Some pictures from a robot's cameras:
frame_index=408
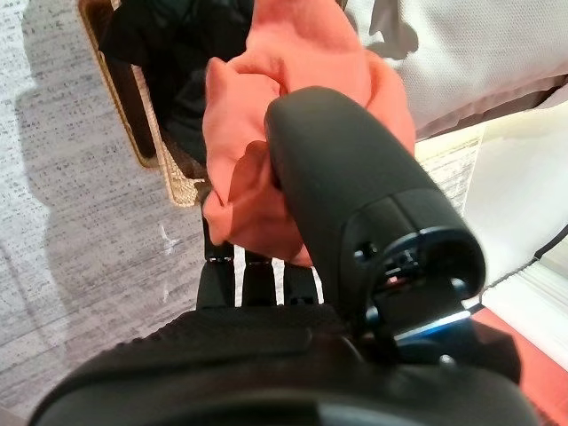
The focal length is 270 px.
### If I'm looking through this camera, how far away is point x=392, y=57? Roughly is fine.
469 millimetres

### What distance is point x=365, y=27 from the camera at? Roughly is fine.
476 millimetres

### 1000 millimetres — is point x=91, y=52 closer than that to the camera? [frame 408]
yes

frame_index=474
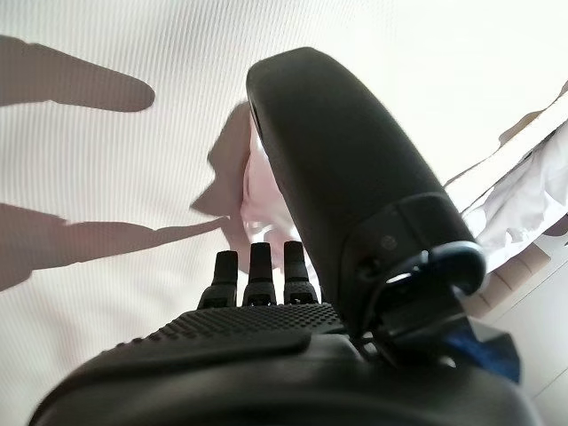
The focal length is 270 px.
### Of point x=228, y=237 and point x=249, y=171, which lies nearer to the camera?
point x=249, y=171

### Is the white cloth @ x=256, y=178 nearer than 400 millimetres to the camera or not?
yes

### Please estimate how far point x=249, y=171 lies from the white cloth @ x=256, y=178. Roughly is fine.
10 millimetres

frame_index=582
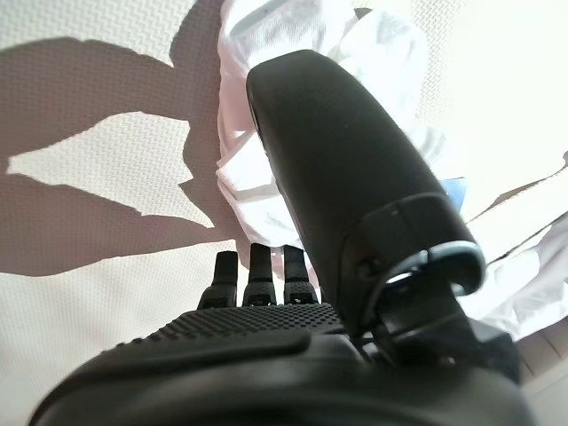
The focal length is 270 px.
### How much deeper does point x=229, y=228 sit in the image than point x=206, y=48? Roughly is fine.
92 millimetres

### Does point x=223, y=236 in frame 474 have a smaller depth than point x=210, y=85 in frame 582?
no

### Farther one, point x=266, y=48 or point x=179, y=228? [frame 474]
point x=179, y=228

